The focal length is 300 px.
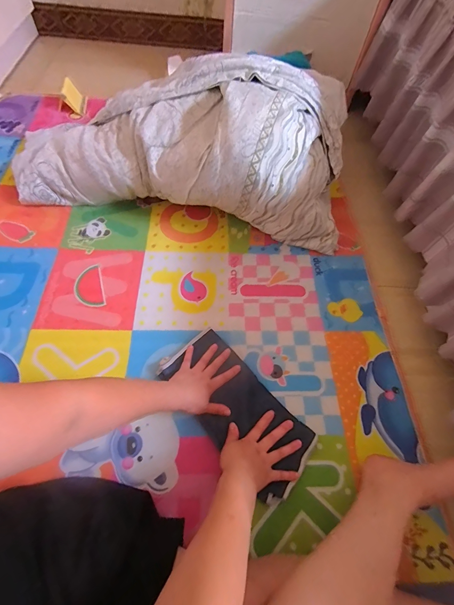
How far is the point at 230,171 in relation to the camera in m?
0.617

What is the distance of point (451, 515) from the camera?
0.554 metres

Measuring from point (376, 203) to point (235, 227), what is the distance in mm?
424

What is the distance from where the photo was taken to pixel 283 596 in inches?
14.05

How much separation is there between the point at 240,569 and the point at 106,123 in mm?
904

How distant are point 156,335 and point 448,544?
646 mm

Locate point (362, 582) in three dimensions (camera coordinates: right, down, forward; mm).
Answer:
(162, 337, 355)

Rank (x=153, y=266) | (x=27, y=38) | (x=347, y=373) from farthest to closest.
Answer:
(x=27, y=38) → (x=153, y=266) → (x=347, y=373)

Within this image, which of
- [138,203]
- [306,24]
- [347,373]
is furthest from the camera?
[306,24]

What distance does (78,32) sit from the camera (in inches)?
52.17

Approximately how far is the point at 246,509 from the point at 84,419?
0.775 feet

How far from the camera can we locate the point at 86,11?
4.040 feet

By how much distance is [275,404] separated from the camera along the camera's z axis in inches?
23.16

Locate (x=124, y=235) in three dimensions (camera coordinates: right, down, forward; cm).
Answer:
(-26.7, -17.4, 79.0)

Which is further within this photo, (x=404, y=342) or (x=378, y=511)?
(x=404, y=342)

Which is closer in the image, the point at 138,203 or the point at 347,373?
the point at 347,373

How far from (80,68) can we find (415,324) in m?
1.597

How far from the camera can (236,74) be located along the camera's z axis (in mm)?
682

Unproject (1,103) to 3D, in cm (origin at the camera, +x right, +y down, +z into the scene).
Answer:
(-74.5, -65.9, 101.4)

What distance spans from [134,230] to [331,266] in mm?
523

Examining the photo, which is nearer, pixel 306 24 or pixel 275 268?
pixel 275 268

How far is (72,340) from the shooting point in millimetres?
644

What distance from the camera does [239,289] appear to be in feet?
2.399
